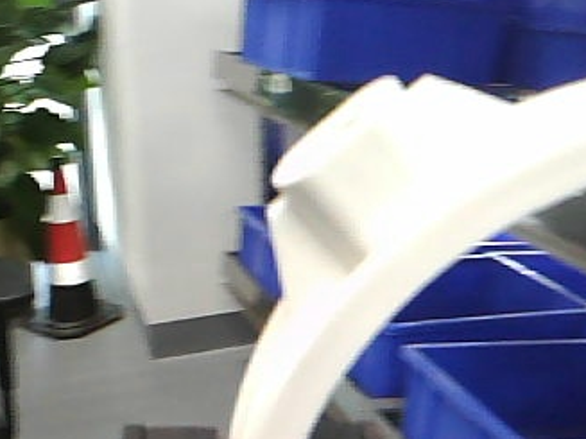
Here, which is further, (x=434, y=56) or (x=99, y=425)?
(x=99, y=425)

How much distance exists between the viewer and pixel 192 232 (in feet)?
7.914

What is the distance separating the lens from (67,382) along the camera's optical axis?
2.483m

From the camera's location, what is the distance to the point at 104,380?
2.487 metres

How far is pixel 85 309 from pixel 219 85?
992mm

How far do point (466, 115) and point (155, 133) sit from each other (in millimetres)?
2260

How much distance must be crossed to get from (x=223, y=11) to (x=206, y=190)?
470mm

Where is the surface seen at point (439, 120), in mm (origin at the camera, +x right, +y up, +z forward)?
(15, 10, 96)

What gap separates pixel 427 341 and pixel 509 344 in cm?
11.3

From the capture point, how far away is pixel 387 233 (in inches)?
3.41

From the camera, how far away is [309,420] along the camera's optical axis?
3.30 inches

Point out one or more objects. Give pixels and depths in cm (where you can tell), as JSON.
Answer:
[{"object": "traffic cone", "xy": [65, 249]}, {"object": "white curved PVC pipe", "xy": [536, 142], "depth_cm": 8.2}]

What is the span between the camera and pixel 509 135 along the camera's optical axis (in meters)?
0.086

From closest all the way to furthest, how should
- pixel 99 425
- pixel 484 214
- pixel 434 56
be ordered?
pixel 484 214 < pixel 434 56 < pixel 99 425

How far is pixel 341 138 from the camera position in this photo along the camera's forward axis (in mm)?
95

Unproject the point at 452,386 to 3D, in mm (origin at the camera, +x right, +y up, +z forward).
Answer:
(199, -210, 1121)

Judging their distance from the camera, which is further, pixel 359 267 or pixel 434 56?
pixel 434 56

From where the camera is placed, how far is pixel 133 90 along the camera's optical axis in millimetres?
2276
